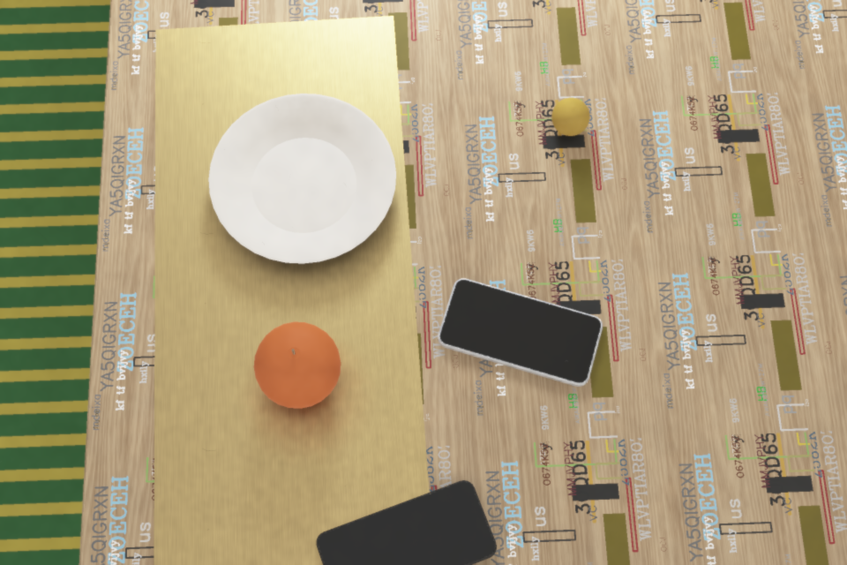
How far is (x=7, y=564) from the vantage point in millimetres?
1967

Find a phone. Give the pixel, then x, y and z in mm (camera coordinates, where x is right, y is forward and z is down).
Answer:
[416, 532], at (-7, 1139, 233)

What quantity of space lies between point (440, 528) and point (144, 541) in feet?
0.91

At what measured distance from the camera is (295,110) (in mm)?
1282

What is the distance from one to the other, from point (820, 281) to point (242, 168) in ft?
1.98

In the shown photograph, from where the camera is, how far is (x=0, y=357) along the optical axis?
2.09 meters

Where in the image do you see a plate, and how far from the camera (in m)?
[302,178], 1.269 m

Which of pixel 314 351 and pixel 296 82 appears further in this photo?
pixel 296 82

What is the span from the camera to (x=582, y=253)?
1249 mm

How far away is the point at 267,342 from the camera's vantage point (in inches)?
44.93

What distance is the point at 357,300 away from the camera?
4.025 ft

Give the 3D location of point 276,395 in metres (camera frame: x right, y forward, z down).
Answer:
(-0.137, 1.137, 0.105)

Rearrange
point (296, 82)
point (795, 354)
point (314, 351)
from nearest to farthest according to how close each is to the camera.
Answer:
1. point (314, 351)
2. point (795, 354)
3. point (296, 82)

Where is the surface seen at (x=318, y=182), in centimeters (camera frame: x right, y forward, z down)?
(-10.9, 126.8, -10.4)

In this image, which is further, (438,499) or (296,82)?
(296,82)

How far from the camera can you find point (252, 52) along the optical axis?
132.5cm

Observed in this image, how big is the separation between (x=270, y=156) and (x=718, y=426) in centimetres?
53.0

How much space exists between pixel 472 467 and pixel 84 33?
1.48 m

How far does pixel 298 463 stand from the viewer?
46.02 inches
